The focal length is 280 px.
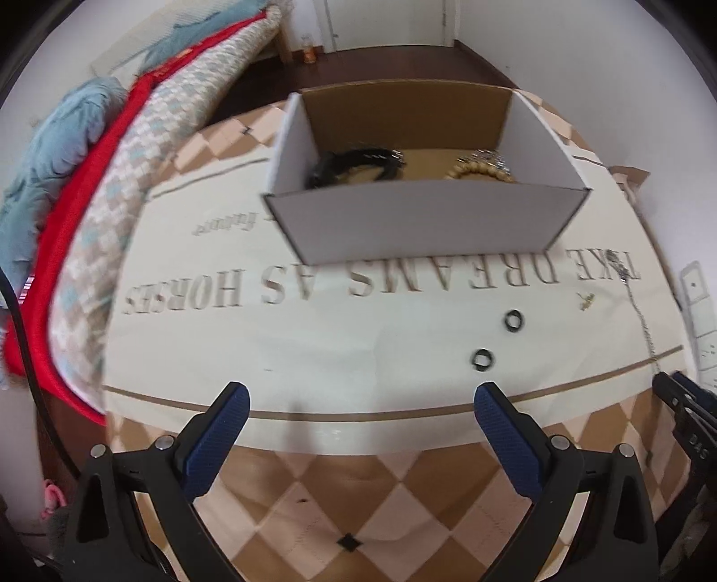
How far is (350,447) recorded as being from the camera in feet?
0.463

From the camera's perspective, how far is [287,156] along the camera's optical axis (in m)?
0.142

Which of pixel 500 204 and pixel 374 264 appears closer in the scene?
pixel 500 204

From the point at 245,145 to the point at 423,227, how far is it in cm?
23.6

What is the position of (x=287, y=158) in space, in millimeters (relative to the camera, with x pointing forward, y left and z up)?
(142, 43, 86)

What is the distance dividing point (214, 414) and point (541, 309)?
0.192 meters

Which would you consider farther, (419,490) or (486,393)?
(419,490)

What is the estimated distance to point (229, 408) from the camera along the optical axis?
9.2cm

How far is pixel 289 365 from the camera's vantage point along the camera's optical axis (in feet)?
0.531

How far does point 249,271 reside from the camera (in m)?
0.189

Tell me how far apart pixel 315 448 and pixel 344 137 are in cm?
23.6

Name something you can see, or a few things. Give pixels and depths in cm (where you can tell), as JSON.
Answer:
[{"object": "cloth-covered table", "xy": [314, 340], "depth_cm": 16.6}, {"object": "small gold earring", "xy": [586, 302], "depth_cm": 15.3}, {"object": "black bracelet", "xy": [354, 168]}, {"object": "beaded bracelet", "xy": [483, 169]}, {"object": "white cardboard box", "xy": [426, 228], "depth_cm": 14.9}]

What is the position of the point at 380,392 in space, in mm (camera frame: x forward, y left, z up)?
(151, -11, -51)

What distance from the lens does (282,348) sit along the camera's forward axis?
0.166 m

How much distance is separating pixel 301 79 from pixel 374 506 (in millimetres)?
1802

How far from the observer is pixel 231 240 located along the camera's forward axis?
7.97 inches

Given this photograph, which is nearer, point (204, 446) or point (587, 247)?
point (204, 446)

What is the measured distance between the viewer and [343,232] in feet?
0.493
